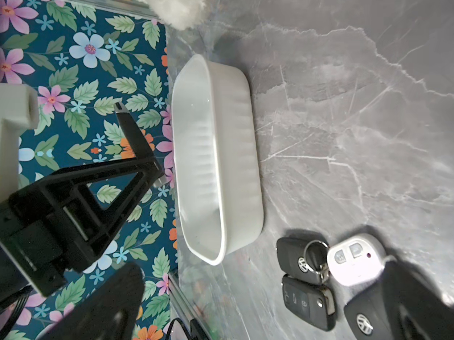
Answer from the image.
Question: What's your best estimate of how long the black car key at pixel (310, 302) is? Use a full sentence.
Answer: The physical length of the black car key at pixel (310, 302) comes to roughly 54mm.

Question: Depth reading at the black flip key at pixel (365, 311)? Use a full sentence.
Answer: The distance from the camera to the black flip key at pixel (365, 311) is 180mm.

